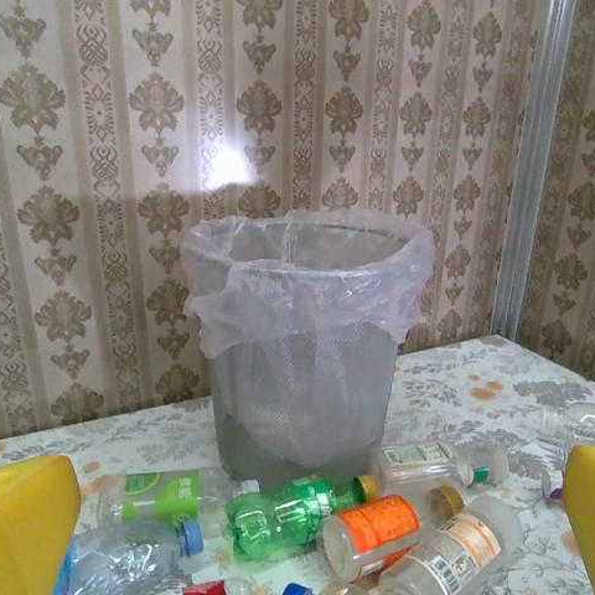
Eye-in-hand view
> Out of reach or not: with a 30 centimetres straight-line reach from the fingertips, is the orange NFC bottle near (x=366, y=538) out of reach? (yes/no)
Yes.
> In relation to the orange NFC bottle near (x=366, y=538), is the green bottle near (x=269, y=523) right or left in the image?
Left.
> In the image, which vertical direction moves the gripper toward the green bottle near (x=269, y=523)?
Down.
